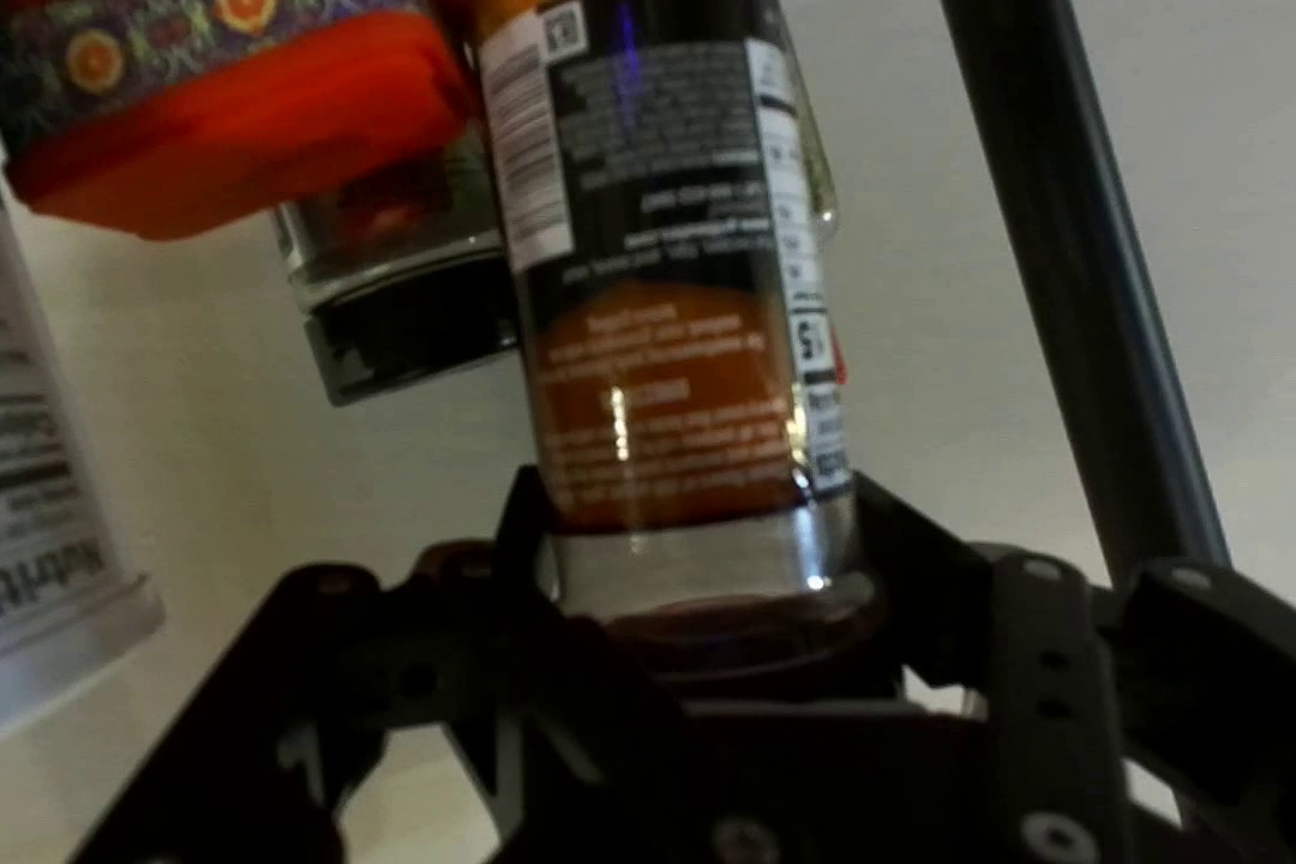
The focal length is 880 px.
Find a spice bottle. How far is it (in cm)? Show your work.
Pixel: (660, 264)
Endpoints: (519, 316), (822, 274)
Span in pixels = sqrt((822 - 519)**2 + (316 - 274)**2) = 306 px
Actual span ~ 4.5 cm
Distance from the camera = focal length * actual span / span in pixels = 880 * 4.5 / 306 = 12.9 cm
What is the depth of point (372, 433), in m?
0.377
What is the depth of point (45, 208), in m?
0.132
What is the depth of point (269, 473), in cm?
37.6
